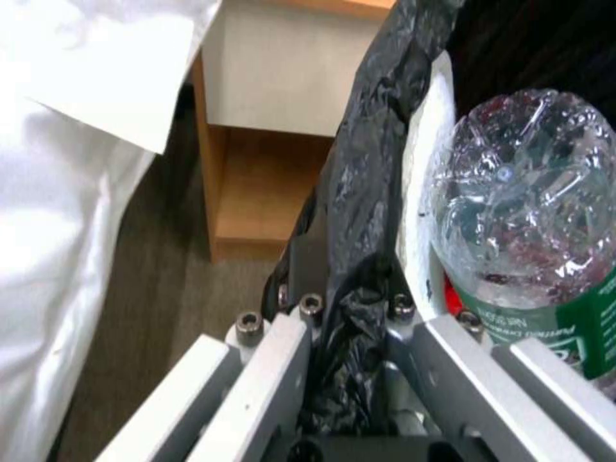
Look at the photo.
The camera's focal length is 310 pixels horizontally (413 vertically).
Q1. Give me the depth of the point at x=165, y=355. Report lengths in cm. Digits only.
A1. 55.2

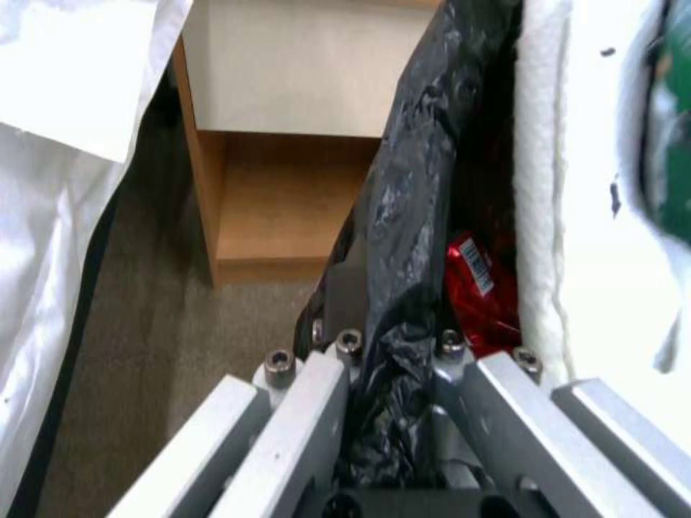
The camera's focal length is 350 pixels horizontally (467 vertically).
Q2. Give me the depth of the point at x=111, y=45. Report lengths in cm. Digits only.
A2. 18.4

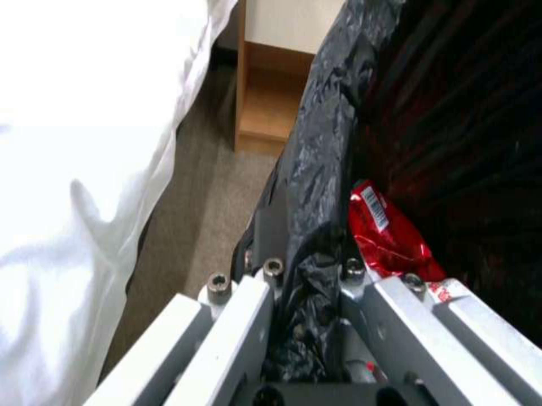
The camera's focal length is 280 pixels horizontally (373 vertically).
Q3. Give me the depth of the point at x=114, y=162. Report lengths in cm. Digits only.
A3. 20.0

